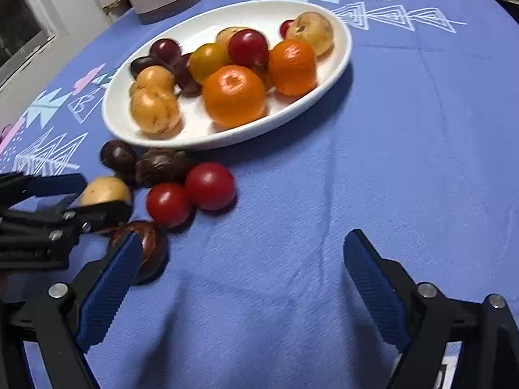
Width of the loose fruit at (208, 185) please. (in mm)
32 millimeters
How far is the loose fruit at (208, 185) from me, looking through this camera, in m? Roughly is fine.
0.17 meters
